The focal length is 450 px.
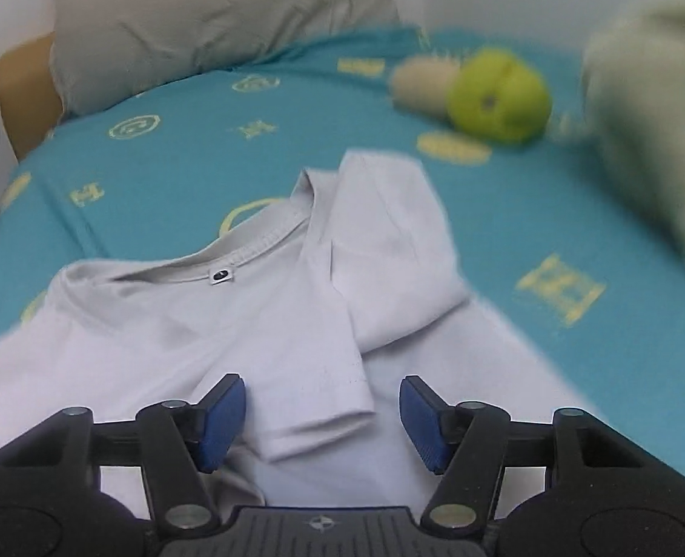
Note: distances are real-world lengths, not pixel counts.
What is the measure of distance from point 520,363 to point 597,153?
0.298m

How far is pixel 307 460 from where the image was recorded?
144mm

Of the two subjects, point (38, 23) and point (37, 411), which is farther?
point (38, 23)

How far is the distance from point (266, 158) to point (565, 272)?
26.5cm

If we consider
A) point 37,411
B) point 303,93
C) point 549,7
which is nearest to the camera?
point 37,411

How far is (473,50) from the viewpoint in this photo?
682 mm

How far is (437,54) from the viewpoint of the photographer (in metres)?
0.654

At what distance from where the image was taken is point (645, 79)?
25.2 centimetres

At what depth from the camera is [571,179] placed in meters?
0.318

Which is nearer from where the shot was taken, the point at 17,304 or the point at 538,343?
the point at 538,343

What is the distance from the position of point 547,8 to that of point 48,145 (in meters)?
1.026

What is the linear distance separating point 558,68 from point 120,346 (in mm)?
739

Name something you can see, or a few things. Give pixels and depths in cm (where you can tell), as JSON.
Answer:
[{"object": "grey pillow", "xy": [221, 12], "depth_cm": 63.5}, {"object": "white T-shirt", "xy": [258, 315]}, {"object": "teal bed sheet", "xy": [197, 157], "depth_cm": 40.3}, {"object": "green plush toy", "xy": [497, 103], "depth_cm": 39.7}]

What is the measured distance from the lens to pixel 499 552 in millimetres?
52

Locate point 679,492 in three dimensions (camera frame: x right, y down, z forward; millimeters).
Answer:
(59, 37, 55)

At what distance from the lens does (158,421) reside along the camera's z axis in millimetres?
89

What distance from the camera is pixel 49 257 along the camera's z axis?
0.305 m

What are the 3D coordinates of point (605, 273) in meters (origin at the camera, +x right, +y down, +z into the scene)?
(0.150, -0.002, 0.227)
